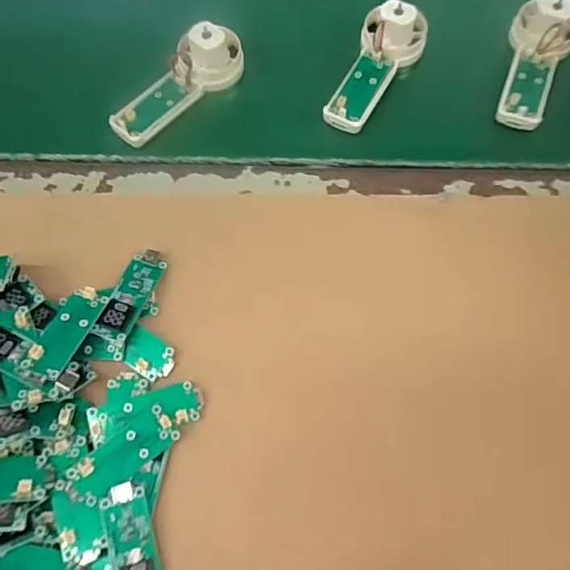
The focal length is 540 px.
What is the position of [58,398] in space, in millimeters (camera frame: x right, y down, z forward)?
(-103, 51, 245)

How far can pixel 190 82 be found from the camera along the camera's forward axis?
0.329 meters

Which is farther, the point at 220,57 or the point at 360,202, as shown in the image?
the point at 220,57

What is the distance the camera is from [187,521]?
24.4 cm

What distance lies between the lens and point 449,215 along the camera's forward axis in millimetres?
295

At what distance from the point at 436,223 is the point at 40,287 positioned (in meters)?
0.210

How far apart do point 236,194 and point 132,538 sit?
17.9 centimetres

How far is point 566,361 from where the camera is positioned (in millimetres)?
276

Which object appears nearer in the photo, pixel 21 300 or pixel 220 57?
pixel 21 300

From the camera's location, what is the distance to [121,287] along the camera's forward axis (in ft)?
0.891

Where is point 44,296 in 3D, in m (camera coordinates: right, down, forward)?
(-0.120, 0.006, 0.268)

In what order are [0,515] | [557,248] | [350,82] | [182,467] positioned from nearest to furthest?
[0,515] → [182,467] → [557,248] → [350,82]

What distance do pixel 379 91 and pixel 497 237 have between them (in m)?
0.113

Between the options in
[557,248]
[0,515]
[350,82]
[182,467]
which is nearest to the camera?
[0,515]

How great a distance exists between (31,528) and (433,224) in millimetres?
241

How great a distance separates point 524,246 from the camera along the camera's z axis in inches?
11.41

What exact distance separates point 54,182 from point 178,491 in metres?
0.182

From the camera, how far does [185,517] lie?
0.244 metres

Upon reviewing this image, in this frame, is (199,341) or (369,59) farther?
(369,59)

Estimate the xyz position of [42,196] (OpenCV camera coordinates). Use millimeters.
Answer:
(-136, -49, 302)

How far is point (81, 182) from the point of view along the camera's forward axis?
0.999 feet

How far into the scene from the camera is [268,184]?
1.004ft

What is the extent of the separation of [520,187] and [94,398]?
9.94 inches
